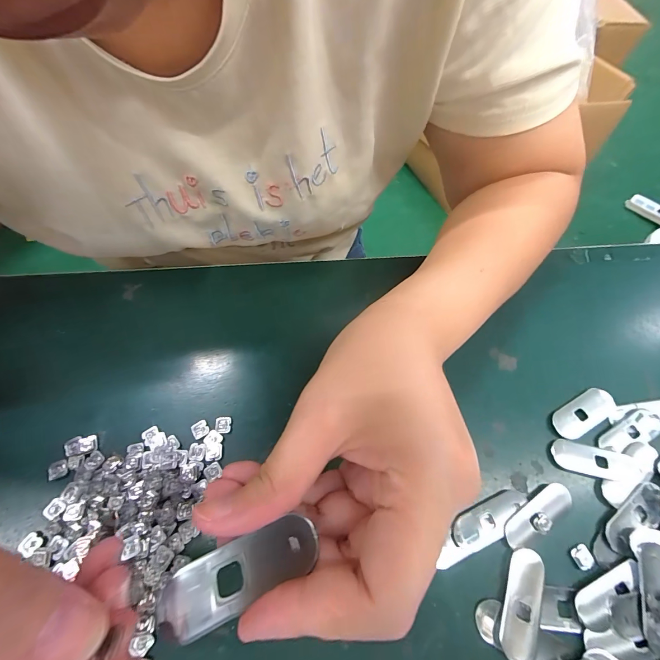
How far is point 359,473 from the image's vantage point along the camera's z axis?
0.120m

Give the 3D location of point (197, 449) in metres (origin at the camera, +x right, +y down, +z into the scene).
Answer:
(-0.084, 0.076, 0.200)

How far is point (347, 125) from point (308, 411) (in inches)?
7.31

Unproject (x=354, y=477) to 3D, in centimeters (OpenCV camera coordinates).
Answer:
(1.0, 5.7, 12.1)

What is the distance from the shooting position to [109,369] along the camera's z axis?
0.857ft

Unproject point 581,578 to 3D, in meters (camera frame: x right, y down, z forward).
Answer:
(0.141, 0.139, 0.176)

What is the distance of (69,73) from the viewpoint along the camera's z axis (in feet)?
0.506

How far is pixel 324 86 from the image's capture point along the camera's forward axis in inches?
7.15

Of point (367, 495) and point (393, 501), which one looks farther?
point (367, 495)

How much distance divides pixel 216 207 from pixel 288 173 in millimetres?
64

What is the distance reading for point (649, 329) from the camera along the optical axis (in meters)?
0.257

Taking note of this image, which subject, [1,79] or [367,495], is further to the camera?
[1,79]

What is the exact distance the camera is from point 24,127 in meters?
0.159

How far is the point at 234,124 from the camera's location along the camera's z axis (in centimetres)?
19.4

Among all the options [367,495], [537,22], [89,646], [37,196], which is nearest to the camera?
[89,646]

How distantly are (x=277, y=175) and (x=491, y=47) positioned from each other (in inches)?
5.42

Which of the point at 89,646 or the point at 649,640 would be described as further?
the point at 649,640

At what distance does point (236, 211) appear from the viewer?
0.230m

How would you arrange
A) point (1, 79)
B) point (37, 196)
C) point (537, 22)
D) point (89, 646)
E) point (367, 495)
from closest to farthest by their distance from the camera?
point (89, 646) < point (367, 495) < point (1, 79) < point (537, 22) < point (37, 196)

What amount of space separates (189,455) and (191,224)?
0.165 m

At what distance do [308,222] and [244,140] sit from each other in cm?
7.0

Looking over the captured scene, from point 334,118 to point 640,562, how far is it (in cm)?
31.3

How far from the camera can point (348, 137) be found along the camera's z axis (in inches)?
8.24
